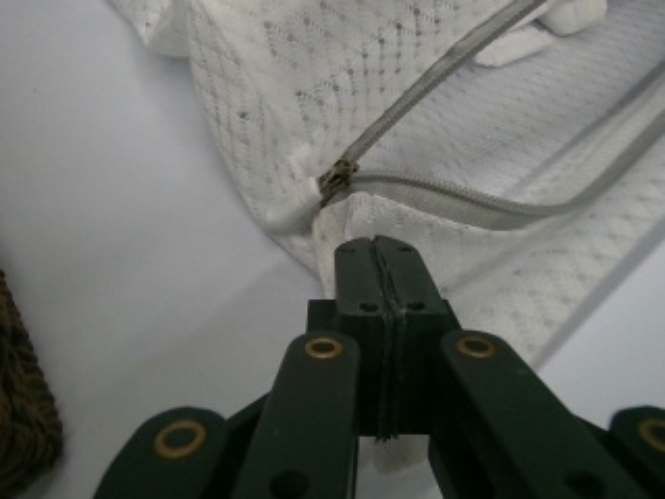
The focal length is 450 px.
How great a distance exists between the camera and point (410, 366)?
72 millimetres

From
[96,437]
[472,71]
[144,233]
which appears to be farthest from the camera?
[472,71]

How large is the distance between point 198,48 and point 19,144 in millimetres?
72

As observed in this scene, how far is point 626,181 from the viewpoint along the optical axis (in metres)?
0.138

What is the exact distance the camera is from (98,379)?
0.354ft

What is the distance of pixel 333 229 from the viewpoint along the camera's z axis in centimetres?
10.8

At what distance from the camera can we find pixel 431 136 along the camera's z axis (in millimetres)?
135

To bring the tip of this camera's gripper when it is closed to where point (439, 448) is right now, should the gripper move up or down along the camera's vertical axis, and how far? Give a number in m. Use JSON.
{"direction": "down", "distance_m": 0.023}

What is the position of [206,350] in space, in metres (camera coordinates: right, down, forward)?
(-0.031, 0.025, 0.112)

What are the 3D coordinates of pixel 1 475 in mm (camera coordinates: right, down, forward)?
(-63, 43, 84)

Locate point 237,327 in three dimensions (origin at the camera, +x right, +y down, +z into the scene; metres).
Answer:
(-0.024, 0.020, 0.115)

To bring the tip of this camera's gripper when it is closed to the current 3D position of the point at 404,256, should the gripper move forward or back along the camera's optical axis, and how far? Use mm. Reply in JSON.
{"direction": "back", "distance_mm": 26}

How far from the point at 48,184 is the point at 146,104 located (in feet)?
0.133

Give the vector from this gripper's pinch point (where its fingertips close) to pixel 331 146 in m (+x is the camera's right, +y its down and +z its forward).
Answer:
(-0.008, -0.034, 0.003)

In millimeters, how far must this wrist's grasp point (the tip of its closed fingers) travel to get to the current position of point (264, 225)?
30

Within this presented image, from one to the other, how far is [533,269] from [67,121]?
150mm

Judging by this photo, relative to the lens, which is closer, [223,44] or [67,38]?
[223,44]

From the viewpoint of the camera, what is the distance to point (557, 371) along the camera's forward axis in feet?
0.372

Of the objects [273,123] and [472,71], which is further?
[472,71]

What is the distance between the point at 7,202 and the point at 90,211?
26 millimetres

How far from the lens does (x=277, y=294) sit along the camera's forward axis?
0.120 meters

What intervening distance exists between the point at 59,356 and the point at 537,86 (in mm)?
169

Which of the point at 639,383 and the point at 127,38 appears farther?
the point at 127,38

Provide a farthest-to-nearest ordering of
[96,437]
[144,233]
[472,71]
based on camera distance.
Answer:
[472,71] → [144,233] → [96,437]

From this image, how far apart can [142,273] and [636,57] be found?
0.187 meters

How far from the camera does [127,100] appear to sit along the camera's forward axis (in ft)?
0.496

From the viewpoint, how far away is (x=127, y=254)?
124 mm
